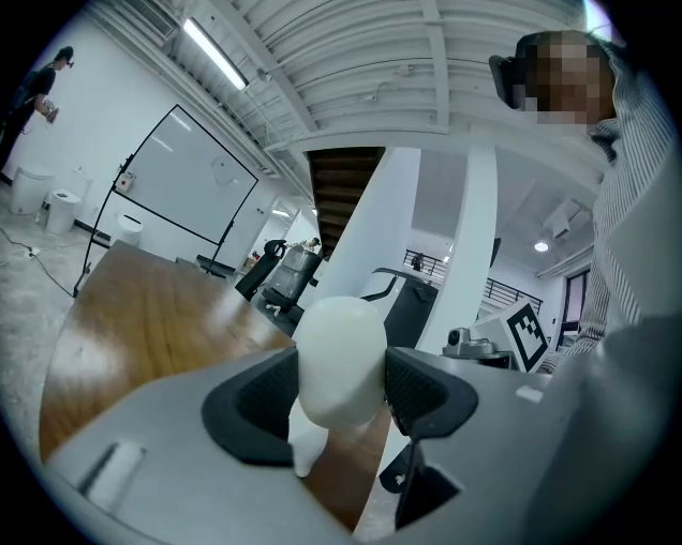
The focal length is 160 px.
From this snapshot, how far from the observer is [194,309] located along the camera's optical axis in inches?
14.72

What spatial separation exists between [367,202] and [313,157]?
1.709m

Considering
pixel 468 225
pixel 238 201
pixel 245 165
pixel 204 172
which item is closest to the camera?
pixel 468 225

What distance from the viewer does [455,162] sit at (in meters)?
2.247

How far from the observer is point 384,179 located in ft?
4.814

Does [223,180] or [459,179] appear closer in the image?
[223,180]

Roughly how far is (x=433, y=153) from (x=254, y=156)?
136.73 inches

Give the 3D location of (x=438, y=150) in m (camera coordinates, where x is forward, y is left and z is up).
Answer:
(1.267, -0.990, 1.246)

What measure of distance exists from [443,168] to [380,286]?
115.74 inches

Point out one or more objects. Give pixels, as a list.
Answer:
- soap (339, 359)

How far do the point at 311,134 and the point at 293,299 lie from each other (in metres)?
2.394

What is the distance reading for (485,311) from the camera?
186.36 inches

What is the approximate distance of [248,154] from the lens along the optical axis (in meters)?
2.518

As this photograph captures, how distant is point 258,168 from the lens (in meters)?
2.912

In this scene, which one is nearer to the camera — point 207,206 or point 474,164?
point 474,164

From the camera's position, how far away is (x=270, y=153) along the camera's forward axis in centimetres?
242.0

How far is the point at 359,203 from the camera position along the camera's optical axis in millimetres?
1418

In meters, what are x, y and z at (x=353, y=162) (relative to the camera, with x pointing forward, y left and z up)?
(2.059, -0.178, 1.593)
